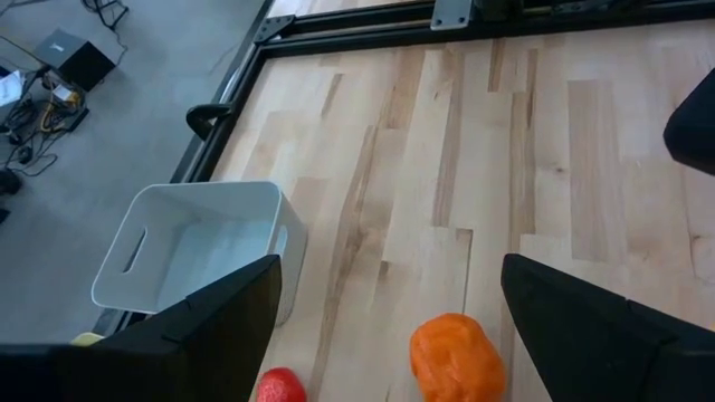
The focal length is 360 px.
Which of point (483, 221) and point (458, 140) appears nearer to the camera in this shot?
point (483, 221)

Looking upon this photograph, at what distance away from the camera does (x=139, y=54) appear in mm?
2658

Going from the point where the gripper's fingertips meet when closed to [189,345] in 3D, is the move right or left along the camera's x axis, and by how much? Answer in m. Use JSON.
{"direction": "left", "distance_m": 0.038}

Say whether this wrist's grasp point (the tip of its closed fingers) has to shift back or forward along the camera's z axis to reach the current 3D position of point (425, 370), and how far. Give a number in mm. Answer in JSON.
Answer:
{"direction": "forward", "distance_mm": 153}

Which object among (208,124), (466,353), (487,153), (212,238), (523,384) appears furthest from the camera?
(208,124)

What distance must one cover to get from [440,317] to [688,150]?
187 mm

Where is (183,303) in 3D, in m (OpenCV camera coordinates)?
(-0.036, 0.020, 0.073)

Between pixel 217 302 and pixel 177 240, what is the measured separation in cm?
43.7

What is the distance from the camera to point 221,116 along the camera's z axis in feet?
1.75

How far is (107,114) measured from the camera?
7.842 feet

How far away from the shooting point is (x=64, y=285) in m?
1.77

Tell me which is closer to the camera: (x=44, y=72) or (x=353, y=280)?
(x=353, y=280)

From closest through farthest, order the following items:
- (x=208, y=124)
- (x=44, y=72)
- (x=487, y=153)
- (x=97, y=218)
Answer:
1. (x=487, y=153)
2. (x=208, y=124)
3. (x=97, y=218)
4. (x=44, y=72)

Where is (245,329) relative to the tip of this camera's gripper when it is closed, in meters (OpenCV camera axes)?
(-0.036, 0.009, -0.029)

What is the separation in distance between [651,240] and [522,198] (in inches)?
4.36

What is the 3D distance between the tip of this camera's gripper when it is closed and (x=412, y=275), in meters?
0.26

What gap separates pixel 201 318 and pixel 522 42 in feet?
1.68

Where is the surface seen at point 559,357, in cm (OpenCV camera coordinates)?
(4.5, 3.5, 8.1)

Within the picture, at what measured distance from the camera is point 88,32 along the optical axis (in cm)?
294.3

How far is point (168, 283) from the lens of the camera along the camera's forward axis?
0.44 m

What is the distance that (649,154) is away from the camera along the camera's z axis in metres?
0.34

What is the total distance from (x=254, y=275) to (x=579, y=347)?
0.07 metres

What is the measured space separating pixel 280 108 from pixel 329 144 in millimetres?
116

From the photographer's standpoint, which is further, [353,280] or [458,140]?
[458,140]

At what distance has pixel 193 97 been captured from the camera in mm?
2194

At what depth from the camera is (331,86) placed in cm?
52.4

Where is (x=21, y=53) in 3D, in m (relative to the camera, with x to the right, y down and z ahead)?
(-2.776, -1.242, 2.938)
